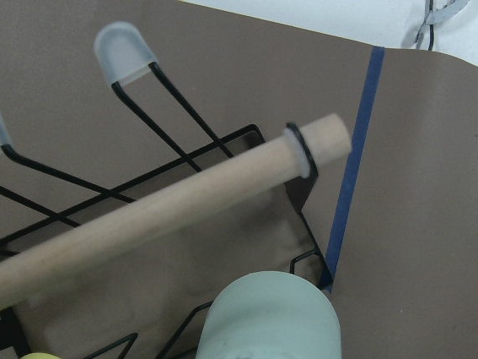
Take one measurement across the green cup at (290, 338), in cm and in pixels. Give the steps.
Real span ~ 6.1 cm
Endpoints: (201, 338), (340, 338)
Apparent span = 340 - 201 = 139 px
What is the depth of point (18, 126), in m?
0.309
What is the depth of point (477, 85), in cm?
30.3
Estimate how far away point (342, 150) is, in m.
0.124
